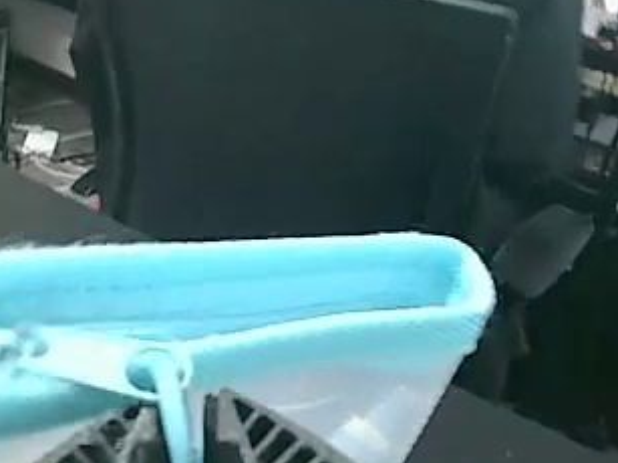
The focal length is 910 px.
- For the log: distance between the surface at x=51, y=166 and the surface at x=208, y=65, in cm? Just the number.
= 158.5
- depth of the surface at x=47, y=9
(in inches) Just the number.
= 100.5
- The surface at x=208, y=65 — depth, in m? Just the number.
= 0.831
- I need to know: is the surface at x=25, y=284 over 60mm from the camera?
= Yes.
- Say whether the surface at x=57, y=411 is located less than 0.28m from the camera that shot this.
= Yes.
